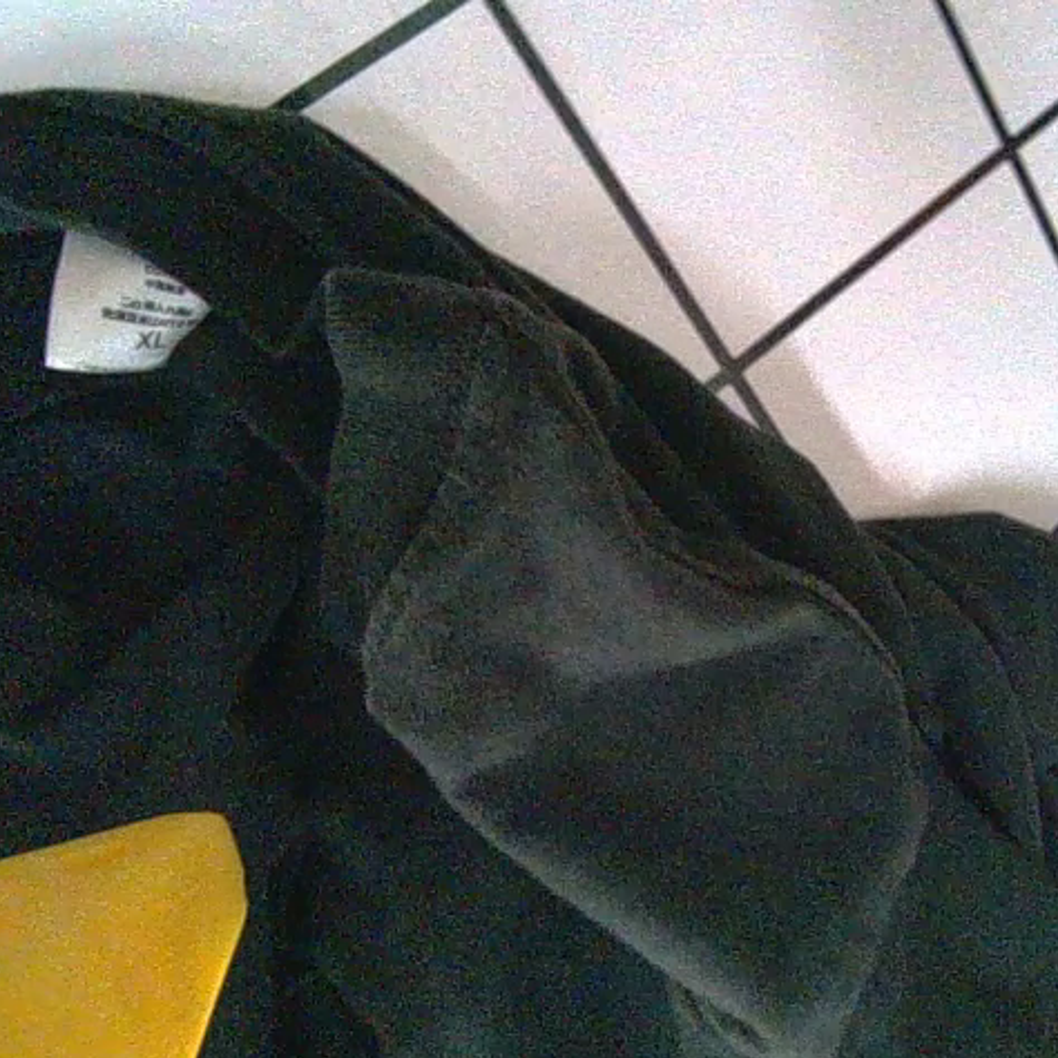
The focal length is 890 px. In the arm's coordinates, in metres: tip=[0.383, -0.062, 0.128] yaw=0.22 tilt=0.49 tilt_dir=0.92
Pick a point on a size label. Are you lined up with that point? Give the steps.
Size label: at (119, 318)
Spot straight below the gripper: (525, 698)
Error right in the image ≈ -0.061 m
Error up in the image ≈ 0.064 m
Image right, in the arm's axes = (cos(yaw), sin(yaw)) = (cos(0.22), sin(0.22)) = (0.976, 0.218)
Image up, in the arm's axes = (-sin(yaw), cos(yaw)) = (-0.218, 0.976)
Move = error right × image right + error up × image up = -0.061 × (0.976, 0.218) + 0.064 × (-0.218, 0.976) = (-0.073, 0.049) m
Target = tip + move = (0.383, -0.062) + (-0.073, 0.049) = (0.310, -0.013) m
Length of the move = √((-0.073)² + 0.049²) = 0.088 m
Lined up (within 0.02 m)? 0.088 ≥ 0.02, so no
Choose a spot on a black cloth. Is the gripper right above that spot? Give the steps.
Black cloth: at (728, 775)
Spot straight below the gripper: (525, 698)
Error right in the image ≈ 0.039 m
Error up in the image ≈ -0.020 m
Image right, in the arm's axes = (cos(yaw), sin(yaw)) = (cos(0.22), sin(0.22)) = (0.976, 0.218)
Image up, in the arm's axes = (-sin(yaw), cos(yaw)) = (-0.218, 0.976)
Move = error right × image right + error up × image up = 0.039 × (0.976, 0.218) + (-0.020) × (-0.218, 0.976) = (0.042, -0.011) m
Target = tip + move = (0.383, -0.062) + (0.042, -0.011) = (0.425, -0.073) m
Length of the move = √(0.042² + (-0.011)²) = 0.043 m
Lined up (within 0.02 m)? 0.043 ≥ 0.02, so no
